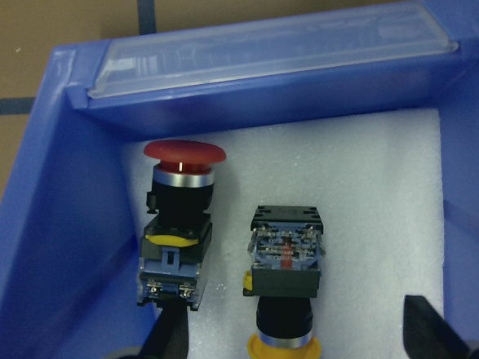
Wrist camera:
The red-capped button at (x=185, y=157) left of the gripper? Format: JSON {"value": true}
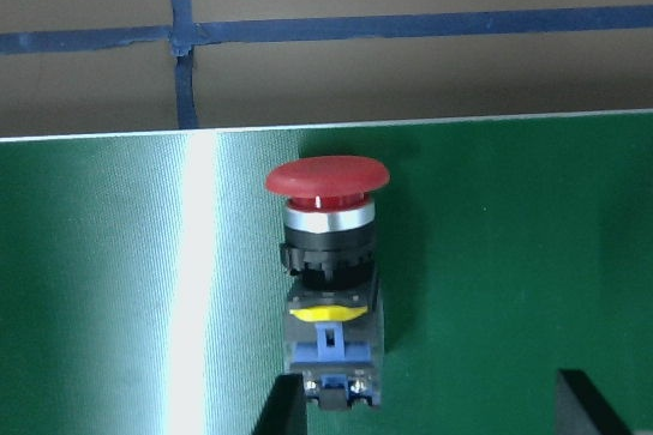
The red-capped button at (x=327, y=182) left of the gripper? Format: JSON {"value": true}
